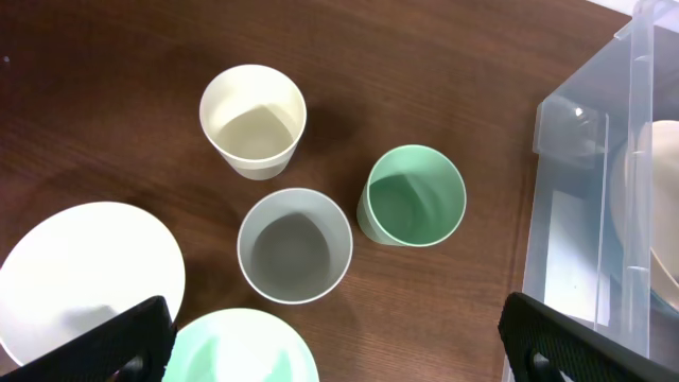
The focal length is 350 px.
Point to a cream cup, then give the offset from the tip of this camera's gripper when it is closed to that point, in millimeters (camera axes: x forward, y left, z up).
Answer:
[253, 121], offset (225, 80, 100)

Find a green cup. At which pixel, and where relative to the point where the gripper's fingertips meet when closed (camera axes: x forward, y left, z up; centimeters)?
[414, 195], offset (22.9, -7.0, 3.0)

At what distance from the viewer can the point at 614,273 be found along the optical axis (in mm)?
199

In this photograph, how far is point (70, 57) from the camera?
327mm

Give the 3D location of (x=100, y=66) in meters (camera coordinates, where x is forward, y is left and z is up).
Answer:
(0.330, 0.232, 0.122)

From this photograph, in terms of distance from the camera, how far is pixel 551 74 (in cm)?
41.6

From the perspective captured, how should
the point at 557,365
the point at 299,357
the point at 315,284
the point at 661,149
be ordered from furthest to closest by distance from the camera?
the point at 661,149 > the point at 315,284 > the point at 299,357 > the point at 557,365

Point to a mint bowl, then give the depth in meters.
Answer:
(238,345), 0.280 meters

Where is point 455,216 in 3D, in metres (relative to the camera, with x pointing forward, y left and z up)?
(0.260, -0.087, -0.019)

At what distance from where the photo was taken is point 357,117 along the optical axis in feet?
1.18

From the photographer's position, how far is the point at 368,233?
0.30 metres

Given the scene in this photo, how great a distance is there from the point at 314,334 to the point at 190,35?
320mm

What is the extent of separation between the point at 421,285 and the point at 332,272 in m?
0.11

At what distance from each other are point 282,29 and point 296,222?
21.6cm

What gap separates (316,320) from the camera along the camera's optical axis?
0.30 metres

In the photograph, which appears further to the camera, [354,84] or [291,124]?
[354,84]

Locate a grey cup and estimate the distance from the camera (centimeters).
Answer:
(295,245), 30.9 centimeters

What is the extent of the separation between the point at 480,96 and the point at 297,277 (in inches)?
11.16

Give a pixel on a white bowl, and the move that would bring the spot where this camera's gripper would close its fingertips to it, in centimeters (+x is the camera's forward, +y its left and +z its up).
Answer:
(91, 280), offset (18.0, 20.0, -3.8)

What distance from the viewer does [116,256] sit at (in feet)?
0.93

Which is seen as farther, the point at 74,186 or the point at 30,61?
the point at 30,61

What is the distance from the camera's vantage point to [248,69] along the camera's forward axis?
0.849ft
